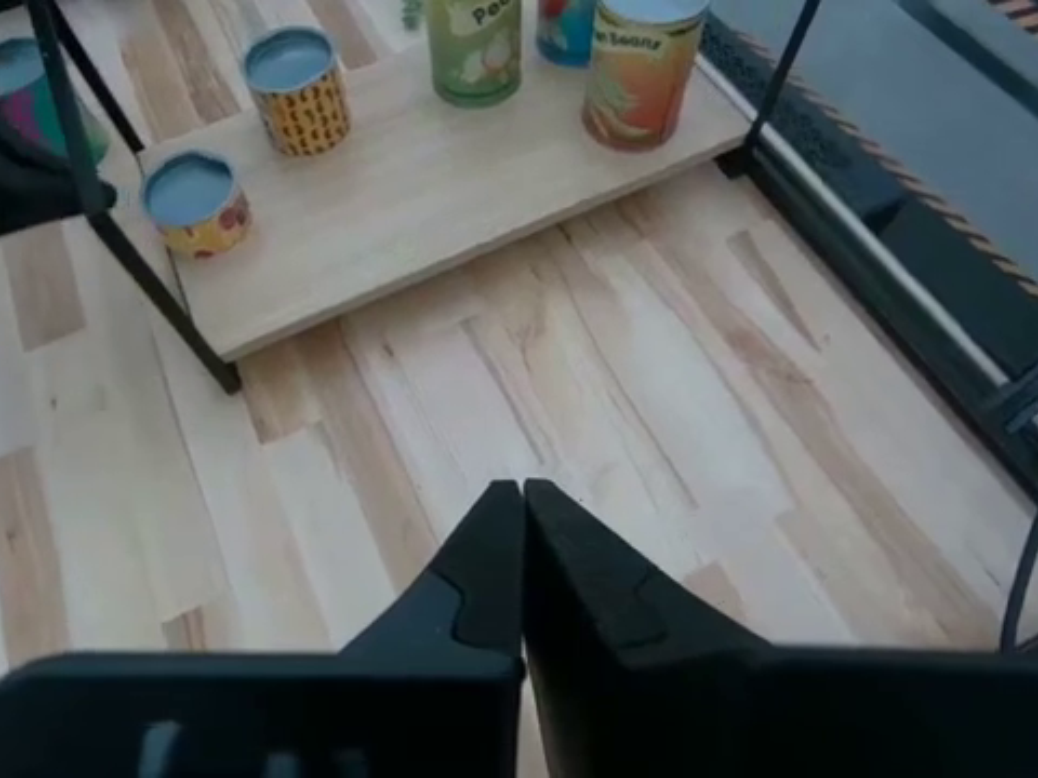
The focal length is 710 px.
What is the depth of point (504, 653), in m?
0.059
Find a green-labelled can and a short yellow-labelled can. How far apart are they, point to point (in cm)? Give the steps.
Green-labelled can: at (481, 44), depth ≈ 46.6 cm
Short yellow-labelled can: at (193, 195), depth ≈ 45.8 cm
Difference across the image ≈ 21.5 cm
Depth difference = 46.6 - 45.8 = 0.8 cm
Straight-line distance = √(difference across the image² + depth difference²) = √(21.5² + 0.8²) = 21.5 cm
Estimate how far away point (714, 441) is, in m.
0.437
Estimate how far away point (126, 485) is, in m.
0.449
